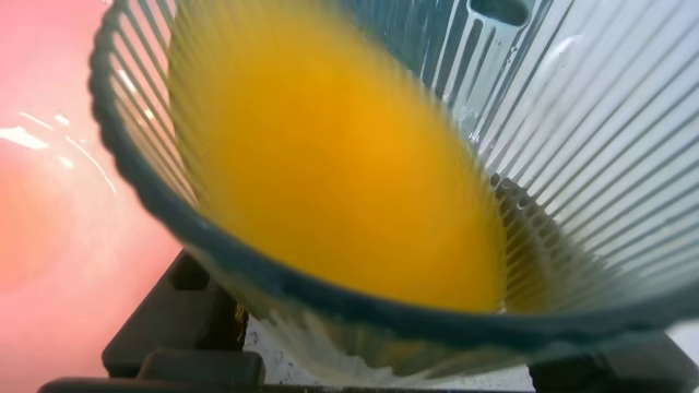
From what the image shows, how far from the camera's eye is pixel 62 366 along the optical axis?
13.8cm

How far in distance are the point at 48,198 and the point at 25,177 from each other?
0.011 metres

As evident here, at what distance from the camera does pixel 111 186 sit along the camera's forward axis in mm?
158

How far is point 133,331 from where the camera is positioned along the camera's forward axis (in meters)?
0.068

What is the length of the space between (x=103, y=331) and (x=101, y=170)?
2.70 inches

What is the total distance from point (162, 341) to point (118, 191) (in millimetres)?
119

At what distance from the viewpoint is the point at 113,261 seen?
0.156 meters

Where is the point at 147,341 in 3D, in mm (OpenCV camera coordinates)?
(-38, 27, 67)

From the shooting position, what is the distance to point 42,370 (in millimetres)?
135

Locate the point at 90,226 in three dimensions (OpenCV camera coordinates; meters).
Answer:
(-0.111, 0.011, 0.152)

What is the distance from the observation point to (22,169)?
0.138 meters

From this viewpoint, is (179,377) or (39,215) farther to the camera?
(39,215)

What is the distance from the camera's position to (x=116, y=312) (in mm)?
152

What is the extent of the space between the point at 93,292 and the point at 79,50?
98 millimetres

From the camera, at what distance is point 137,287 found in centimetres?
15.8

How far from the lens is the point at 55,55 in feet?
0.430

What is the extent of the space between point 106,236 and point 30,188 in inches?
1.29

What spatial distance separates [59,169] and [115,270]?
48 mm

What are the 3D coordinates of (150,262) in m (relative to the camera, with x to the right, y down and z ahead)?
(-0.091, 0.029, 0.162)
